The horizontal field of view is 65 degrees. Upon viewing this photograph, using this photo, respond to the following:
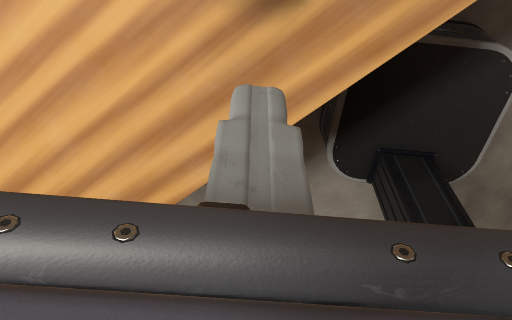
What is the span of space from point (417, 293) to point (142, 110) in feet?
1.567

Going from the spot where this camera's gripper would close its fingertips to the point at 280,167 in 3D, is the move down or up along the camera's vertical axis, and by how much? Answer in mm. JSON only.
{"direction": "down", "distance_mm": 23}

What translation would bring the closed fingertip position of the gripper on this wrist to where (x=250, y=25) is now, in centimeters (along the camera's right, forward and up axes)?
(-0.7, 27.9, 12.7)

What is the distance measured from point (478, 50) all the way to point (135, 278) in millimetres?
1159

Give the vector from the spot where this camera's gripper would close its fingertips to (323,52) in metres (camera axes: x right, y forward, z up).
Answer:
(0.077, 0.297, 0.102)

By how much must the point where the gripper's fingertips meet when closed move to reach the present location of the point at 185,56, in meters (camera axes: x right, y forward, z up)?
(-0.082, 0.301, 0.099)

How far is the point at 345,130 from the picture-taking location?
115.9 cm

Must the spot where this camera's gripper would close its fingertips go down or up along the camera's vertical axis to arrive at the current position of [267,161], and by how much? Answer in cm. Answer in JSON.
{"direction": "down", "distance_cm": 2.2}

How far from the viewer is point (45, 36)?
45.1cm

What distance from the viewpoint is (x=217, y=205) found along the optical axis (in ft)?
0.304

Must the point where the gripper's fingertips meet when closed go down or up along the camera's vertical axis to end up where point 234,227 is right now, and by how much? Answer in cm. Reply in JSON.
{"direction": "down", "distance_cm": 3.4}

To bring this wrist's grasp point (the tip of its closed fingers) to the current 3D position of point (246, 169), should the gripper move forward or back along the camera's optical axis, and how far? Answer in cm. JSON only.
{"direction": "back", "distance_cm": 5.3}

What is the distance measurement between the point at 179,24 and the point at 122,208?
403mm

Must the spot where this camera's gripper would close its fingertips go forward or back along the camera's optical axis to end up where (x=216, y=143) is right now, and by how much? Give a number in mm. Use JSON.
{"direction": "back", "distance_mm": 42}

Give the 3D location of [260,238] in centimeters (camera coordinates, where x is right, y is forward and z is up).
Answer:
(0.1, 7.3, -1.4)

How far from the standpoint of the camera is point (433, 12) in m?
0.432

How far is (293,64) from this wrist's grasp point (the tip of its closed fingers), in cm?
32.1

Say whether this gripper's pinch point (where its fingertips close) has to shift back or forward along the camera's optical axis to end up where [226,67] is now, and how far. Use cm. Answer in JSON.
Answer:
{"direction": "forward", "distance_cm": 30.8}

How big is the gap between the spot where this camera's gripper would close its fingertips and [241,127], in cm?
3.7

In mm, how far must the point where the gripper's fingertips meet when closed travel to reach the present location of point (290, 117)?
351
